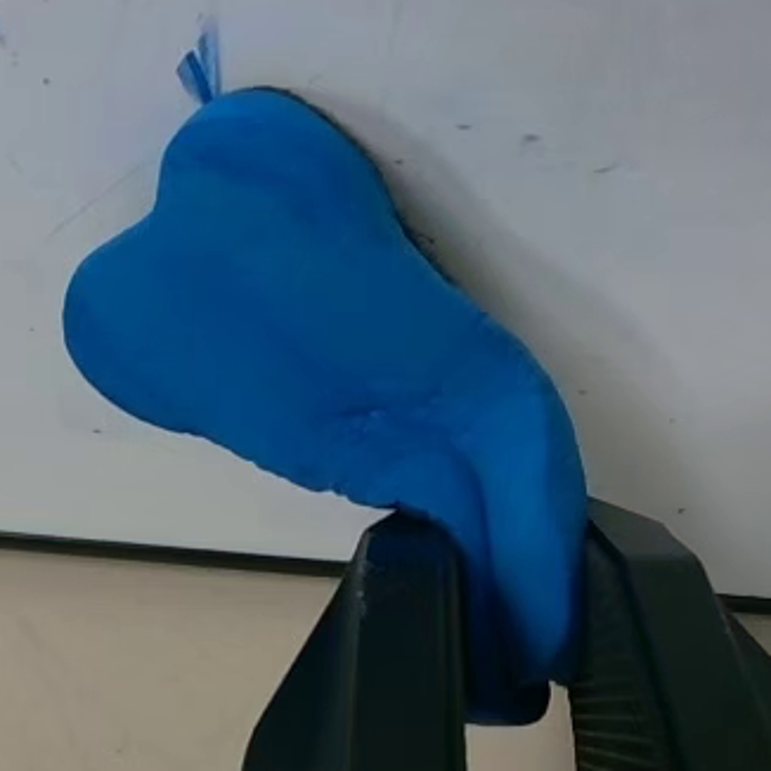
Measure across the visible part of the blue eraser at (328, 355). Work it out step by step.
True size: about 5.5 cm
Endpoints: (154, 203), (578, 573)
Size in pixels = sqrt((578 - 154)^2 + (573 - 203)^2) = 563 px
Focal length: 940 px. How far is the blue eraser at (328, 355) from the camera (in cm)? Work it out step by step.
Distance = focal length * true size / size in pixels = 940 * 5.5 / 563 = 9.2 cm
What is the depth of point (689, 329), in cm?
11.4
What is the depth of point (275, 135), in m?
0.093
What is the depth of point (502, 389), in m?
0.094
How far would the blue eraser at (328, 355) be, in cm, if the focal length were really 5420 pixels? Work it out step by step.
Distance = focal length * true size / size in pixels = 5420 * 5.5 / 563 = 52.9 cm
